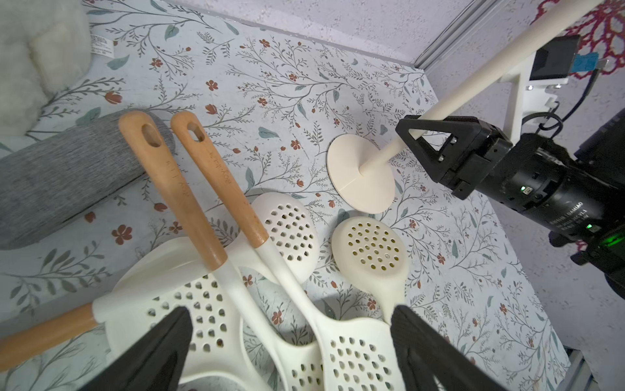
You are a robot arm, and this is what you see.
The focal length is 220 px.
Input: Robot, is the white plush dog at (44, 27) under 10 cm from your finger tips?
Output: nope
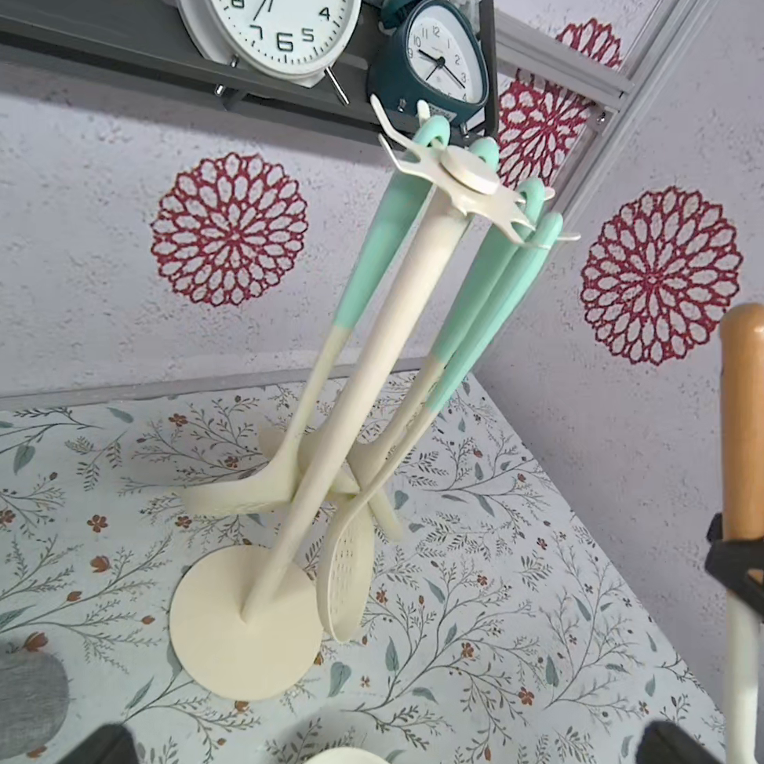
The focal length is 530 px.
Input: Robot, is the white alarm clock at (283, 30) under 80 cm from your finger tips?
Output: yep
